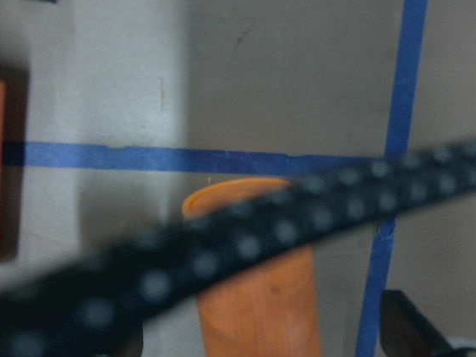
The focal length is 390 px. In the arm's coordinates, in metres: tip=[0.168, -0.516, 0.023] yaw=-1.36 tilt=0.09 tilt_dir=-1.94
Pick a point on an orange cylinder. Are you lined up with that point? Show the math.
Orange cylinder: at (259, 287)
Going straight down, the gripper lands at: (257, 301)
Offset right in the picture: about -0.001 m
Offset up in the picture: about 0.011 m
Picture right, in the arm's axes = (cos(yaw), sin(yaw)) = (cos(-1.36), sin(-1.36)) = (0.209, -0.978)
Picture up, in the arm's axes = (-sin(yaw), cos(yaw)) = (0.978, 0.209)
Move = offset right * picture right + offset up * picture up = -0.001 * (0.209, -0.978) + 0.011 * (0.978, 0.209) = (0.011, 0.003) m
New position = tip + move = (0.168, -0.516) + (0.011, 0.003) = (0.179, -0.513) m
Distance to move = sqrt(0.011^2 + 0.003^2) = 0.011 m
Lined up (within 0.02 m)? 0.011 < 0.02, so yes
